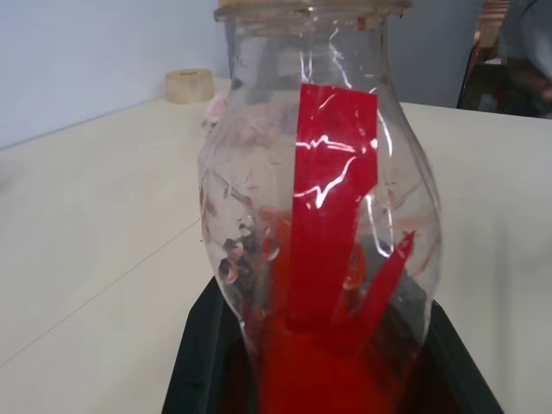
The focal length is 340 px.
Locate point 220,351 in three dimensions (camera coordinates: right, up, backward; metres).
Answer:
(-0.010, -0.026, -0.061)

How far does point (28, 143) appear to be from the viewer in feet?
1.849

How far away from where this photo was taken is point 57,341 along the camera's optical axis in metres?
0.238

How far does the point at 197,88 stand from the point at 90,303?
0.548 meters

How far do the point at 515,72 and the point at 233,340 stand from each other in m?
1.103

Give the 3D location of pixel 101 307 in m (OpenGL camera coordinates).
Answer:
(-0.134, -0.077, -0.262)

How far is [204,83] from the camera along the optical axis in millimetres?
717

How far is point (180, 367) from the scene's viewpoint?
5.8 cm

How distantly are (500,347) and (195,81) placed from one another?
67.7cm

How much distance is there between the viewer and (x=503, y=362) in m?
0.208

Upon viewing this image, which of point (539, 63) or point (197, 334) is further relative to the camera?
point (539, 63)

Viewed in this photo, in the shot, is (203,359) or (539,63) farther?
(539,63)

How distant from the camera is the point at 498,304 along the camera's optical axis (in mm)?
243

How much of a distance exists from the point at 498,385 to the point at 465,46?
940mm

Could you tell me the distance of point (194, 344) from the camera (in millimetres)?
62

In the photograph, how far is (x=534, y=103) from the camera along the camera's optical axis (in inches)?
34.48

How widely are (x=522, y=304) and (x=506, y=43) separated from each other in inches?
35.72

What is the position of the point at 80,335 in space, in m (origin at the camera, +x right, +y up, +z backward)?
(-0.139, -0.092, -0.241)

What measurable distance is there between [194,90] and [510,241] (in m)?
0.619

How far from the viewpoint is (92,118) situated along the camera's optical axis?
654mm
